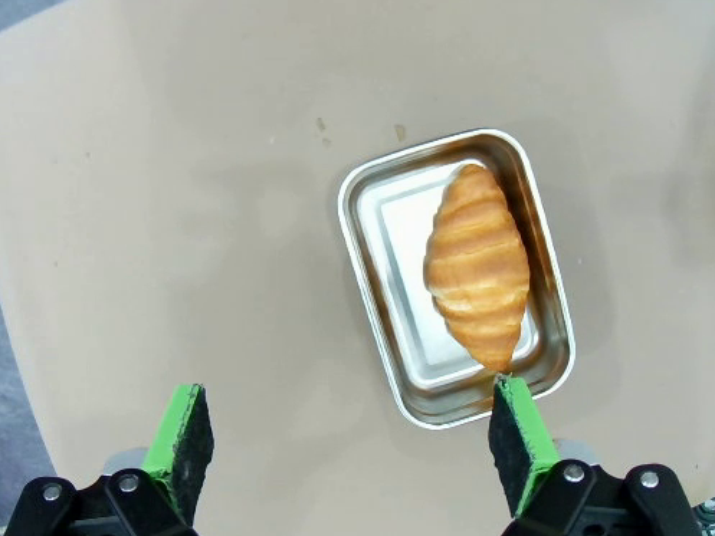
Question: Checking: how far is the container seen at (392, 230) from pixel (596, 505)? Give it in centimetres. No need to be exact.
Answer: 29 centimetres

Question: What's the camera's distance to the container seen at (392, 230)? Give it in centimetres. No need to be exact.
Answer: 37 centimetres

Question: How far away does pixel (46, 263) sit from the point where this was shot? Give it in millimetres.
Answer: 382 millimetres

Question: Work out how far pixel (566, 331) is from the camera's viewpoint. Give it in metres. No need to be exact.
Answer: 0.33 metres

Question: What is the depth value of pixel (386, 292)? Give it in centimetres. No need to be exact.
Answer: 38 centimetres

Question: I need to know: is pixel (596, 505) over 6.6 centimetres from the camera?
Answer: yes

